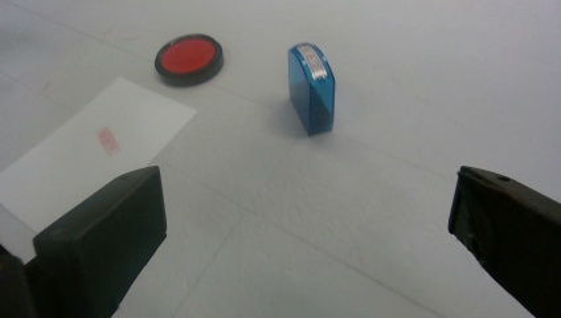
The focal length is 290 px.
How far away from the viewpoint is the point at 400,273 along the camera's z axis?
174 millimetres

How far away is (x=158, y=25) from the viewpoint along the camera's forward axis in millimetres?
349

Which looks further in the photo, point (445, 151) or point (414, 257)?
point (445, 151)

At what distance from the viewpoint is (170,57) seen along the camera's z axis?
0.290 m

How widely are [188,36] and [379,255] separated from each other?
0.279m

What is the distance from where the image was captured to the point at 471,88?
0.838ft

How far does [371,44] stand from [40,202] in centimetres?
32.9

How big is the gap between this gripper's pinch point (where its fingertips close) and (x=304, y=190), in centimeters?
9.9

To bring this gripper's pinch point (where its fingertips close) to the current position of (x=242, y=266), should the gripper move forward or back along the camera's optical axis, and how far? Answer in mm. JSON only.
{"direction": "forward", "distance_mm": 70}

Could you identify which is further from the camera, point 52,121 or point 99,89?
point 99,89

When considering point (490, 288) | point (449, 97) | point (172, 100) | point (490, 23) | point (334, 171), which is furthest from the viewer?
point (490, 23)

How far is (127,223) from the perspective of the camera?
6.9 cm

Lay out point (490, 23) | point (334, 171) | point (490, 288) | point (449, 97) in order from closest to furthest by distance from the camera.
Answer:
point (490, 288) < point (334, 171) < point (449, 97) < point (490, 23)

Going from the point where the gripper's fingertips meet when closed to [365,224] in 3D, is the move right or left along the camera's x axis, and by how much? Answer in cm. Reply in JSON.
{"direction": "right", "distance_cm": 4.9}

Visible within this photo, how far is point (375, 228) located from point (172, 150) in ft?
0.553

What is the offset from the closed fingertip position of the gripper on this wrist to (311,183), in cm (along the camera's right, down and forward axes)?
(1.4, 1.2, 10.0)

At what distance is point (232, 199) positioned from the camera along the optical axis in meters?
0.210

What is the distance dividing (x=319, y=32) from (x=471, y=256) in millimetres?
257

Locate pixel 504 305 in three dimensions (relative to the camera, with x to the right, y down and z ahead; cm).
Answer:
(12.7, 8.3, 16.1)

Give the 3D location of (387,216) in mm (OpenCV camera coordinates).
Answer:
(72, 39, 194)

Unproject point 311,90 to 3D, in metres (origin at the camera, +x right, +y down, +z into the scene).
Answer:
(0.022, -0.047, 0.199)

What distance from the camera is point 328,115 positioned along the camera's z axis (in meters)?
0.222

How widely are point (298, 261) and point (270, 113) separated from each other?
129 mm

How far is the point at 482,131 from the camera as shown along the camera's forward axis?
8.96 inches

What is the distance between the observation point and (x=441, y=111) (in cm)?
24.2

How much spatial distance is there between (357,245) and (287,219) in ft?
0.160

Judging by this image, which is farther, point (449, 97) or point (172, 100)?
point (172, 100)
